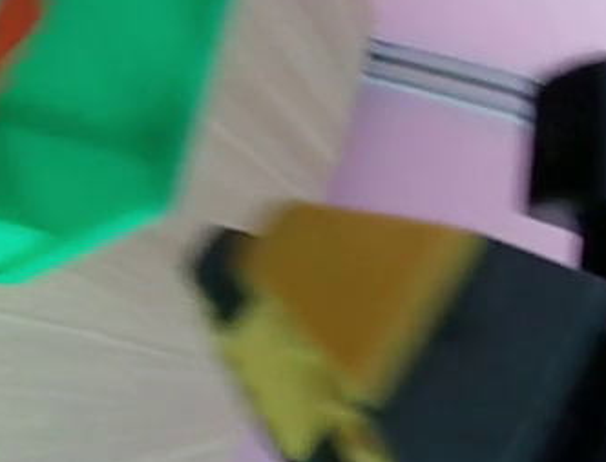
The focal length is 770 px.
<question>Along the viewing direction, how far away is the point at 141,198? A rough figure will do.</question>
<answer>Somewhere near 23 cm.</answer>
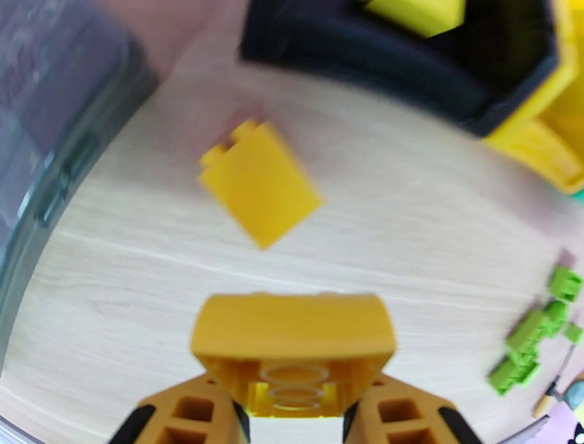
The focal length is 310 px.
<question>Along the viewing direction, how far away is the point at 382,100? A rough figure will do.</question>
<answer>Somewhere near 14 cm.</answer>
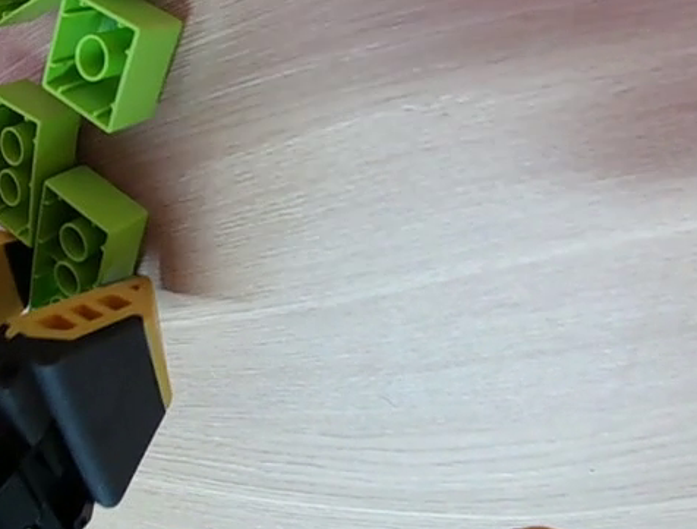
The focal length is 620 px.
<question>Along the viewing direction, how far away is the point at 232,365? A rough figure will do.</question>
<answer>Somewhere near 20 cm.</answer>
